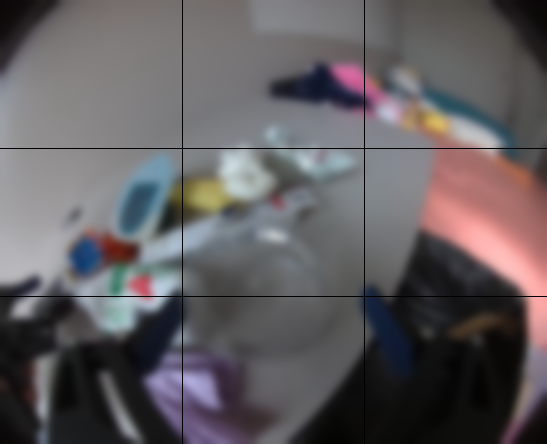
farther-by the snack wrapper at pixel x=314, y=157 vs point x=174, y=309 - 150 mm
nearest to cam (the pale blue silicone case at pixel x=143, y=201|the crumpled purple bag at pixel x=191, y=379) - the crumpled purple bag
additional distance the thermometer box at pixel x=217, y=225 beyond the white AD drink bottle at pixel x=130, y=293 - 44 mm
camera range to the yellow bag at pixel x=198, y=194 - 193 mm
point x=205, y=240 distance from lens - 164 mm
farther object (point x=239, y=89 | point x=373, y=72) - point x=373, y=72
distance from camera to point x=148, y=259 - 155 mm
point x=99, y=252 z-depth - 159 mm
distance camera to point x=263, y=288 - 161 mm
